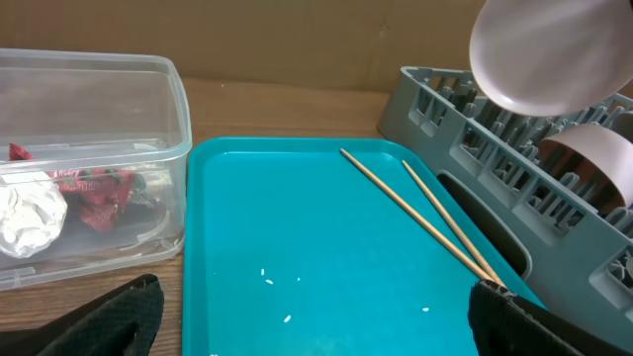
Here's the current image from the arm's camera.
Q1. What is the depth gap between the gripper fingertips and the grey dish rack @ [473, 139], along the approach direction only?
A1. 29.1 cm

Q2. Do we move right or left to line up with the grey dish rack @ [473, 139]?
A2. Right

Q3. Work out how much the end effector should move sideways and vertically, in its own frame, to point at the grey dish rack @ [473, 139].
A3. 18.5 cm right, 5.3 cm down

